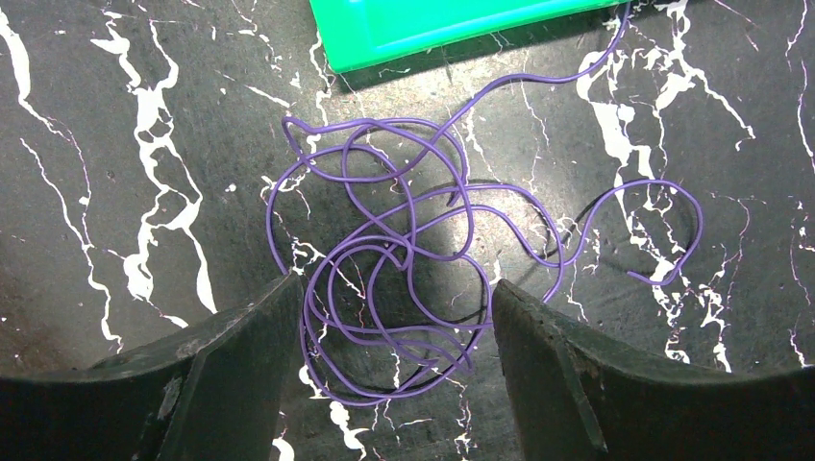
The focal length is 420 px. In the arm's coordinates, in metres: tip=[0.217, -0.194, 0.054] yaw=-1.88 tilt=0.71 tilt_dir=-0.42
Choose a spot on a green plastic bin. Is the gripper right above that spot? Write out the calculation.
Green plastic bin: at (375, 31)
Going straight down, the gripper lands at: (387, 261)
Gap right in the picture ≈ -0.005 m
Gap up in the picture ≈ 0.085 m
Picture right, in the arm's axes = (cos(yaw), sin(yaw)) = (cos(-1.88), sin(-1.88)) = (-0.304, -0.953)
Picture up, in the arm's axes = (-sin(yaw), cos(yaw)) = (0.953, -0.304)
Move = gap right × picture right + gap up × picture up = -0.005 × (-0.304, -0.953) + 0.085 × (0.953, -0.304) = (0.083, -0.021) m
Target = tip + move = (0.217, -0.194) + (0.083, -0.021) = (0.300, -0.215) m
Length of the move = √(0.083² + (-0.021)²) = 0.086 m
Lined up (within 0.02 m)? 0.086 ≥ 0.02, so no
